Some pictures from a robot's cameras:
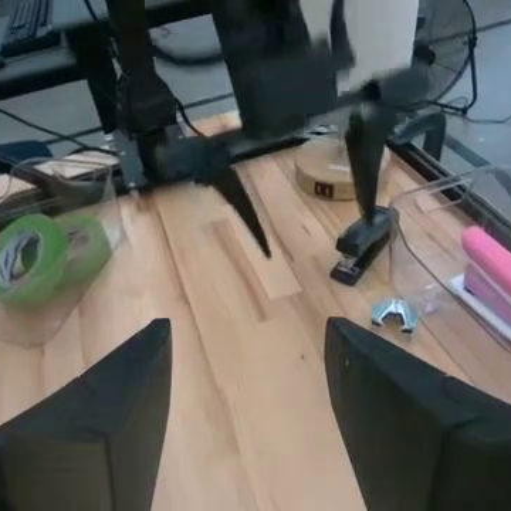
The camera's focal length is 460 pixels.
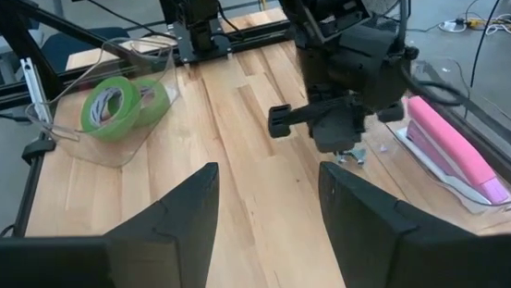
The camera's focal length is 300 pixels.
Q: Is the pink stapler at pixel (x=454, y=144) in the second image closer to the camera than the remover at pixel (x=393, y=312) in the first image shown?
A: Yep.
